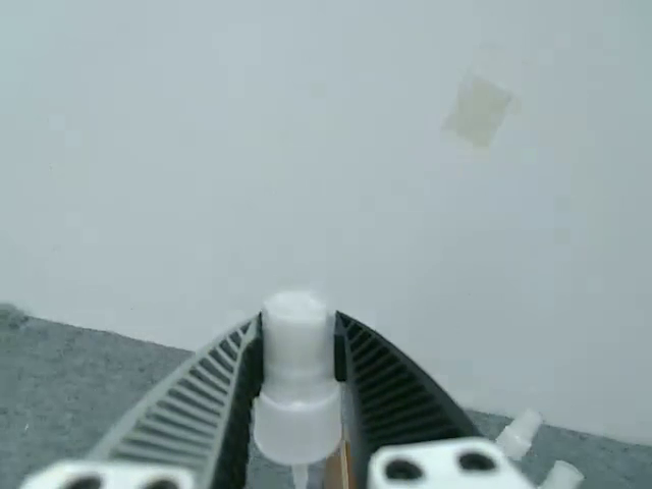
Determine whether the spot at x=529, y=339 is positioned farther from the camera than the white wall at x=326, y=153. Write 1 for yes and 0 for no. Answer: 1
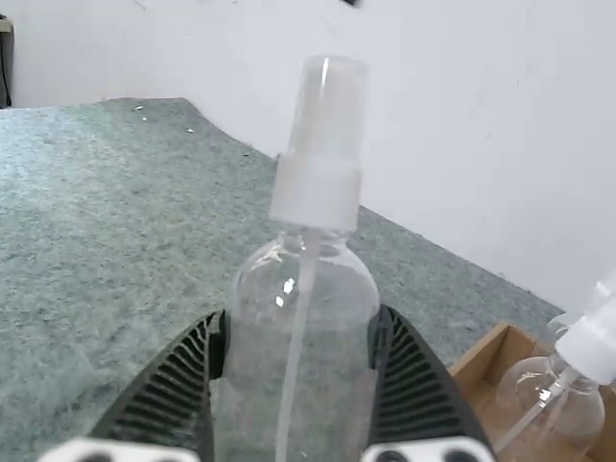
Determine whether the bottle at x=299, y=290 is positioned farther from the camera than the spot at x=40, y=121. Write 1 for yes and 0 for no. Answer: 0
